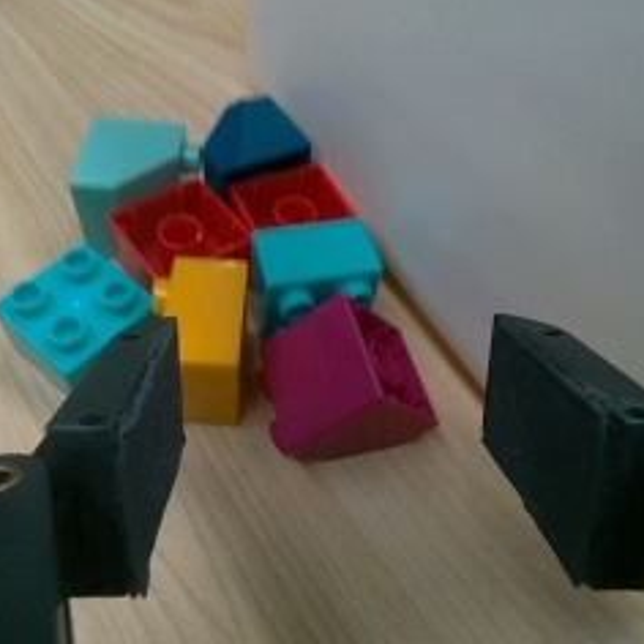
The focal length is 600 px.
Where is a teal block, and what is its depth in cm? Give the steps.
Location: (135, 156)
Opposite edges: (78, 212), (167, 123)
Span in pixels = sqrt((167 - 78)^2 + (212 - 123)^2) = 126 px
Actual span: about 3.9 cm
Depth = focal length * actual span / span in pixels = 600 * 3.9 / 126 = 18.6 cm
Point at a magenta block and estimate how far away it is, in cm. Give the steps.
Location: (339, 375)
Opposite edges: (307, 317), (364, 450)
Span in pixels = sqrt((364 - 307)^2 + (450 - 317)^2) = 145 px
Actual span: about 3.7 cm
Depth = focal length * actual span / span in pixels = 600 * 3.7 / 145 = 15.3 cm
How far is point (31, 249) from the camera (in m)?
0.191
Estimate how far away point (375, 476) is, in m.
0.155
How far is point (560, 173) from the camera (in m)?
0.113
